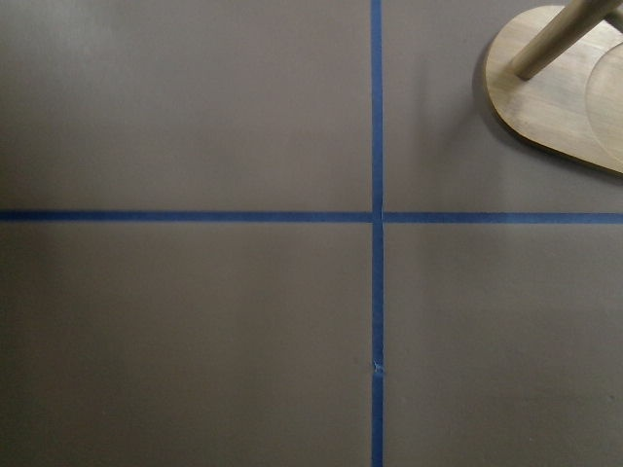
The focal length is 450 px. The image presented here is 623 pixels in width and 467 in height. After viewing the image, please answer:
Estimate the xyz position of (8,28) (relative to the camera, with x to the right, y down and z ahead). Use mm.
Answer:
(-275, -188, 406)

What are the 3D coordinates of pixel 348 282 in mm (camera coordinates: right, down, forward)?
(32, 41, 396)

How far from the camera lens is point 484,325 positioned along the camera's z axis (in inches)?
15.55

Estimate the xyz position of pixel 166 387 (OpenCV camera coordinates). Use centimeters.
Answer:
(-12.4, 13.0, 38.8)

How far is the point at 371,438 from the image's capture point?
15.27 inches

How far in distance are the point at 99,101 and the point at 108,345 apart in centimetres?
21.5

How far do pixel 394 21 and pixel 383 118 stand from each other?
9.0 centimetres

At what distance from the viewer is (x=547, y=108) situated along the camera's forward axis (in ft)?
1.299

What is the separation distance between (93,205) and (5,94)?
0.425ft

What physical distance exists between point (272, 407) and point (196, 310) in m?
0.105

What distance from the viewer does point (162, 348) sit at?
1.281 ft

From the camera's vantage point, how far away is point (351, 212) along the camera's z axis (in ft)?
1.311

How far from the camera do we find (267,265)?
1.300 feet

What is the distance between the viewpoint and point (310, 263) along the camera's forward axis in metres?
0.397

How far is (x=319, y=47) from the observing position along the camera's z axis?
1.338 feet

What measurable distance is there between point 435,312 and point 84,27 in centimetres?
40.4

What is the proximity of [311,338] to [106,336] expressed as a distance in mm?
176

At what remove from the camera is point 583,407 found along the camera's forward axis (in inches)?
15.43
